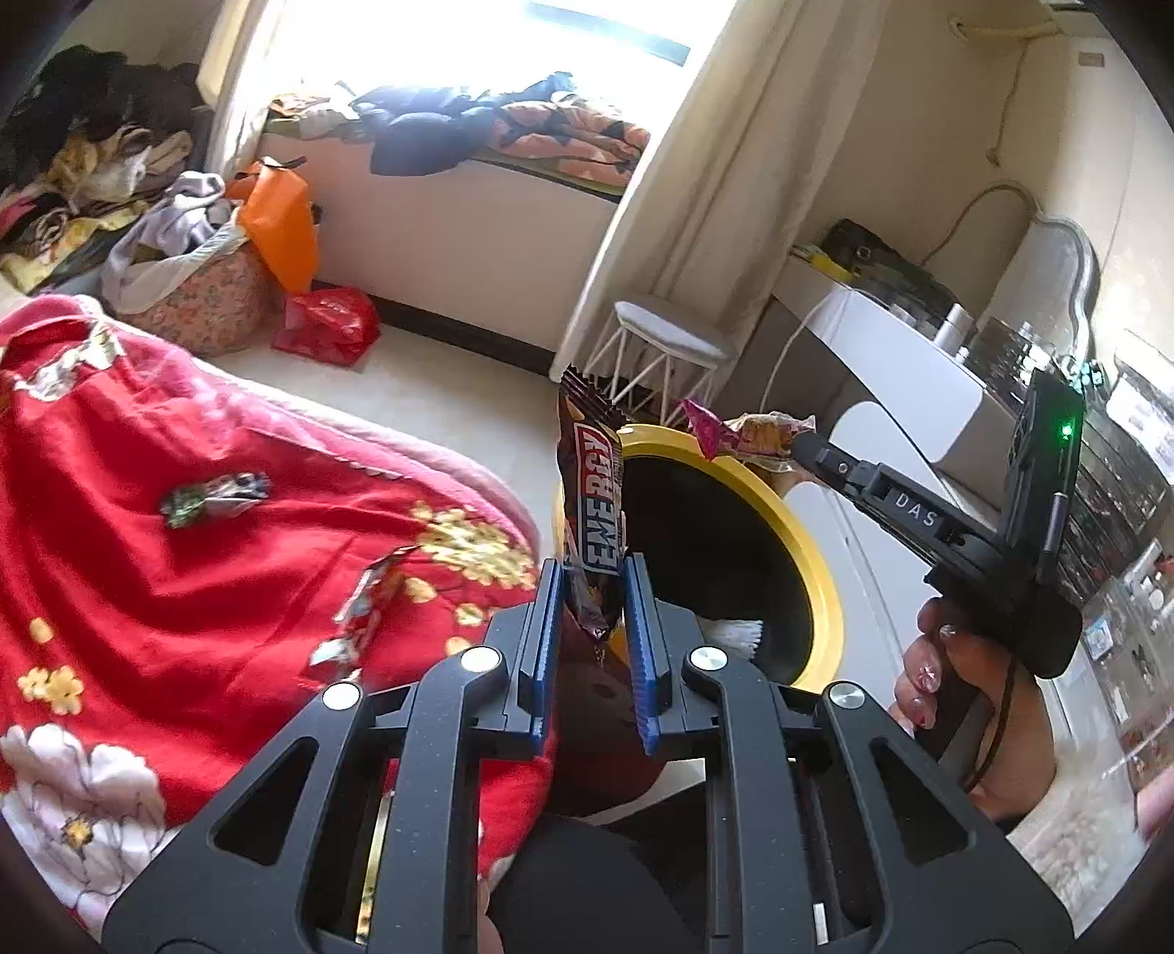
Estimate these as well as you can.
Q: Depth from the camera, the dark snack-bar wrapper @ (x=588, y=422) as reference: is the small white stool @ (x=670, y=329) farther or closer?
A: Farther.
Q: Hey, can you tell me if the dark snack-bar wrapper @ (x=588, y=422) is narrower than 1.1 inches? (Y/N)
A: Y.
